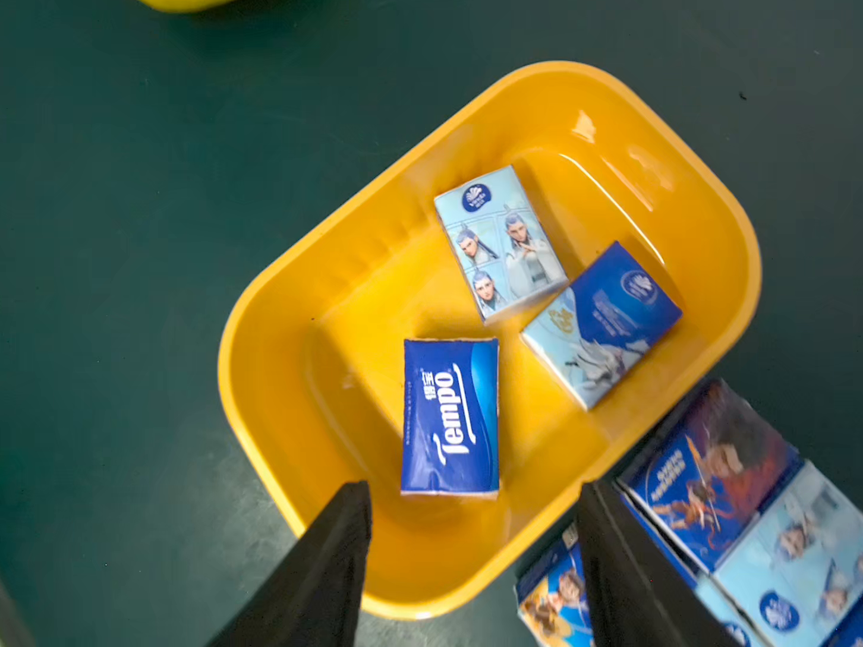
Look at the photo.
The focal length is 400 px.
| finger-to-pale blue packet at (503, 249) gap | 16 centimeters |
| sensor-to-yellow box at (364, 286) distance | 26 centimeters |
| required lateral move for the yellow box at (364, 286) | left |
